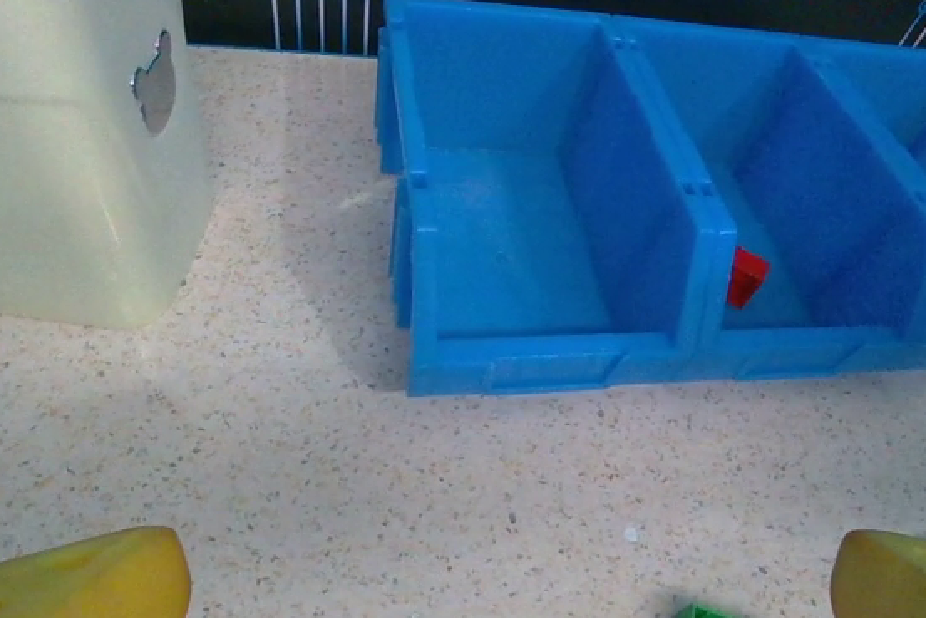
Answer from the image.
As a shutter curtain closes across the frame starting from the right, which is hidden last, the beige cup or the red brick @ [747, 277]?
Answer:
The beige cup.
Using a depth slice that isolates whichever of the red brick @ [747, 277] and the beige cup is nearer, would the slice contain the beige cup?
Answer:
Yes.
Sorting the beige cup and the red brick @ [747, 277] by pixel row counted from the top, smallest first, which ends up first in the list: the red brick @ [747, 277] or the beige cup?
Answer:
The beige cup.
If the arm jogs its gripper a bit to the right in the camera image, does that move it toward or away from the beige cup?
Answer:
Away from.
